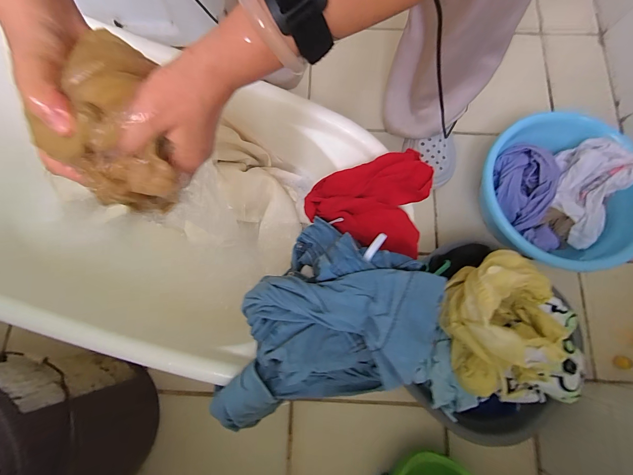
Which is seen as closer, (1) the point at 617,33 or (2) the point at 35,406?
(2) the point at 35,406

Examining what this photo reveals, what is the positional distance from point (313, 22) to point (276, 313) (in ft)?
0.899

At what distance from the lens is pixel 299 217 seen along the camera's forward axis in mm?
578

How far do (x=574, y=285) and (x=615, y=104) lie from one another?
45.5cm

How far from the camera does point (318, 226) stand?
0.432 meters

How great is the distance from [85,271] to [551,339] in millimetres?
794

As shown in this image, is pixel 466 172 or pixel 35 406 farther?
pixel 466 172

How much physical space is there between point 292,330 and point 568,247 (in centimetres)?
61.5

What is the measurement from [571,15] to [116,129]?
1.171 m

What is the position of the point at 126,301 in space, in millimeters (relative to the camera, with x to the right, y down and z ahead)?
(-353, 119, 550)

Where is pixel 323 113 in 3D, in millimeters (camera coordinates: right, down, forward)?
(11, -200, 478)

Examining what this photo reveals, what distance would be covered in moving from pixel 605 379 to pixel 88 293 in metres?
1.031

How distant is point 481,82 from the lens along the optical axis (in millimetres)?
530

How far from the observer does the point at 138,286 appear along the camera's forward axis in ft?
1.846

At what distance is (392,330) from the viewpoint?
0.292 metres

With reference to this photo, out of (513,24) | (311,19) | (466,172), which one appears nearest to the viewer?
(311,19)

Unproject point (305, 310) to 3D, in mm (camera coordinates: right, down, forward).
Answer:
(-12, 80, 328)

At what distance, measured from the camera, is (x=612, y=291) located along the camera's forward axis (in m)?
0.686

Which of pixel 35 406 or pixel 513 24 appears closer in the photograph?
pixel 35 406

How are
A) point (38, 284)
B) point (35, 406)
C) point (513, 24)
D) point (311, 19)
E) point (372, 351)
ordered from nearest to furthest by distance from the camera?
point (311, 19) → point (372, 351) → point (35, 406) → point (513, 24) → point (38, 284)

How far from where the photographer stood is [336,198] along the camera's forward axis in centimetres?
45.4

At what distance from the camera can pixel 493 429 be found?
1.600 ft

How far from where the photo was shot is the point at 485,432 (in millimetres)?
483
